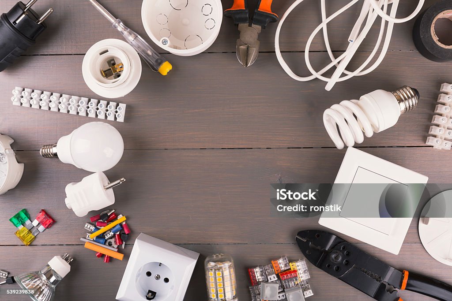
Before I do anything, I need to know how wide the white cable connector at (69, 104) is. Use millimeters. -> 17
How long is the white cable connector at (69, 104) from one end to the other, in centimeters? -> 11.3
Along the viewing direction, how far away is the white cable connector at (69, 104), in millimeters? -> 386
